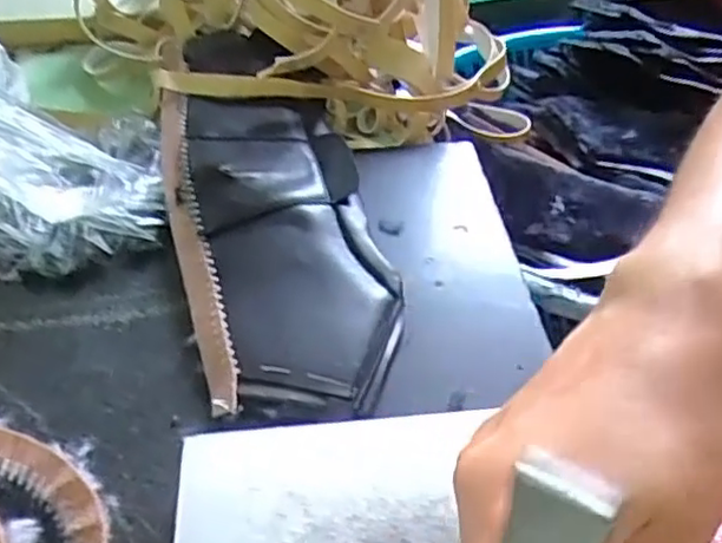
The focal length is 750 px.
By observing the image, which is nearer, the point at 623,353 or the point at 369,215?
the point at 623,353

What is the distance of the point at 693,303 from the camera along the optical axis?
0.22 m

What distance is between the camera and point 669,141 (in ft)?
2.23

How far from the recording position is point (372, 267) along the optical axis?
413 mm

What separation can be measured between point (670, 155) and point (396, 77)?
29.5 centimetres

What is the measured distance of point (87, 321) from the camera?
1.328 feet

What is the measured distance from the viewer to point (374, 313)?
393mm

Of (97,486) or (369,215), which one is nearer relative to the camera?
(97,486)

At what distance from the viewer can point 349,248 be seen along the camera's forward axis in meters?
0.42

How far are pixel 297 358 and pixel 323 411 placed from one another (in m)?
0.03

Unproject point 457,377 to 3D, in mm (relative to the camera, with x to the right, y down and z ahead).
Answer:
(49, 53, 379)

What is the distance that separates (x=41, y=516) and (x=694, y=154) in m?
0.29

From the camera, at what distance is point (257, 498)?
30.2 cm

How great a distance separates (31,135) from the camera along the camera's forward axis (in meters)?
0.42

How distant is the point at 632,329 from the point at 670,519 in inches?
2.19

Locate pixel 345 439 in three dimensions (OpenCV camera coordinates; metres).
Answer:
(-0.006, 0.070, 0.321)

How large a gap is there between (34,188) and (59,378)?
0.10 meters

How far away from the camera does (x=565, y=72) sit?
30.90 inches

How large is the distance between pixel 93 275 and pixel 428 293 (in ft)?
0.60

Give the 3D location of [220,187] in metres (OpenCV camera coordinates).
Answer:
(-0.079, -0.048, 0.432)

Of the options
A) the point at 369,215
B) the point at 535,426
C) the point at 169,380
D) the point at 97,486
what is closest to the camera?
the point at 535,426

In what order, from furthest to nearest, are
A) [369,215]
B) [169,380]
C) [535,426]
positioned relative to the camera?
[369,215], [169,380], [535,426]
